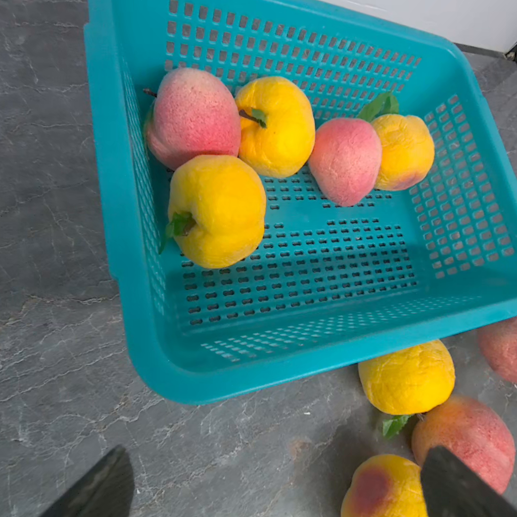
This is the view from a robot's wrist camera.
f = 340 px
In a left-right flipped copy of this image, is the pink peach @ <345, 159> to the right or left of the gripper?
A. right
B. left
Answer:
B
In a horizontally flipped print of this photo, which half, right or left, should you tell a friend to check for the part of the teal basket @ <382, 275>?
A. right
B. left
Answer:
B
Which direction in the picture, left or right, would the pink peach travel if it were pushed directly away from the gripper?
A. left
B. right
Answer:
B
